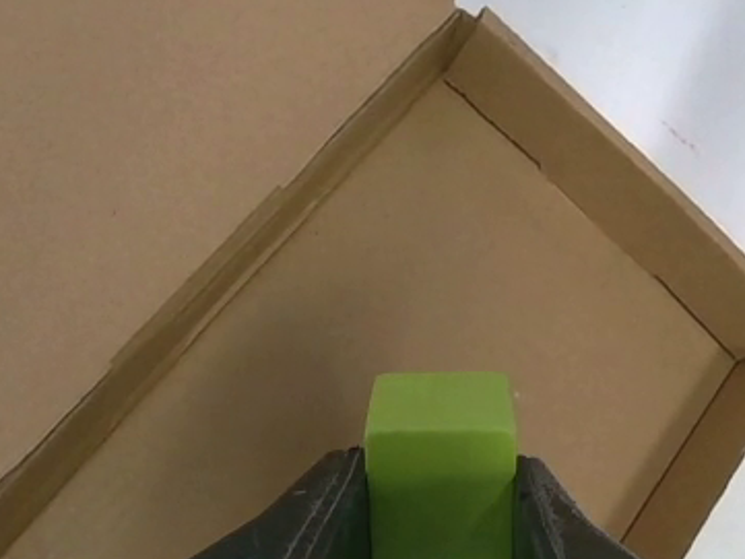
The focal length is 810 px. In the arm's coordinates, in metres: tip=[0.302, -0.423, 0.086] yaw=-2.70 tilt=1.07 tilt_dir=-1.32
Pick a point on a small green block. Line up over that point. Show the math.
Small green block: at (440, 438)
Going straight down, the gripper lands at: (444, 466)
Offset right in the image ≈ -0.007 m
Offset up in the image ≈ 0.003 m
Image right, in the arm's axes = (cos(yaw), sin(yaw)) = (cos(-2.70), sin(-2.70)) = (-0.904, -0.427)
Image up, in the arm's axes = (-sin(yaw), cos(yaw)) = (0.427, -0.904)
Move = offset right × image right + offset up × image up = -0.007 × (-0.904, -0.427) + 0.003 × (0.427, -0.904) = (0.008, 0.000) m
Target = tip + move = (0.302, -0.423) + (0.008, 0.000) = (0.310, -0.423) m
Distance to move = √(0.008² + 0.000²) = 0.008 m
Lined up before the move (within 0.02 m)? 0.008 < 0.02, so yes
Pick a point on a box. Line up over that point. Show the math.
Box: at (168, 159)
Going straight down, the gripper lands at: (444, 466)
Offset right in the image ≈ -0.054 m
Offset up in the image ≈ 0.070 m
Image right, in the arm's axes = (cos(yaw), sin(yaw)) = (cos(-2.70), sin(-2.70)) = (-0.904, -0.427)
Image up, in the arm's axes = (-sin(yaw), cos(yaw)) = (0.427, -0.904)
Move = offset right × image right + offset up × image up = -0.054 × (-0.904, -0.427) + 0.070 × (0.427, -0.904) = (0.079, -0.040) m
Target = tip + move = (0.302, -0.423) + (0.079, -0.040) = (0.381, -0.463) m
Distance to move = √(0.079² + (-0.040)²) = 0.089 m
Lined up before the move (within 0.02 m)? 0.089 ≥ 0.02, so no
